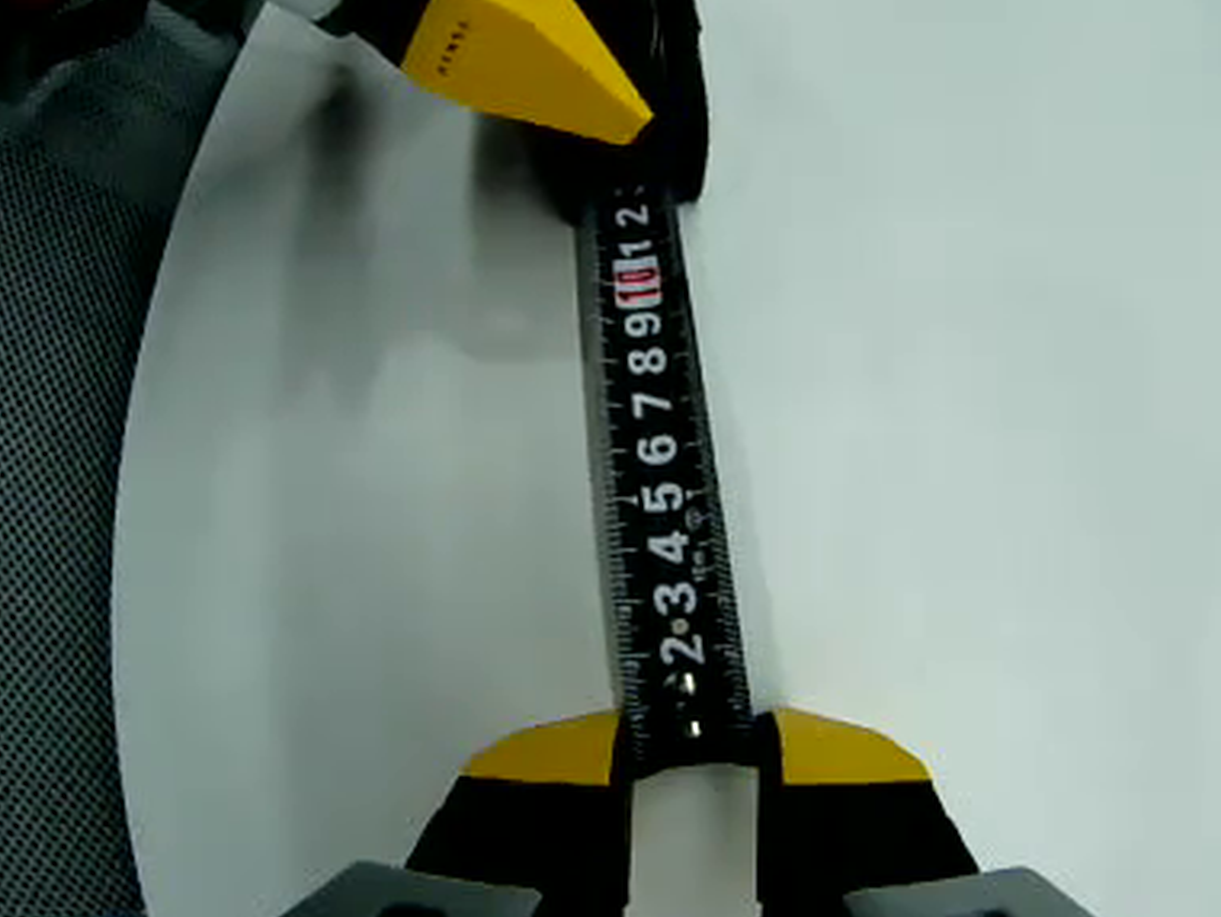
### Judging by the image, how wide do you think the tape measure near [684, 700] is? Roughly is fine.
Maybe 2 cm.

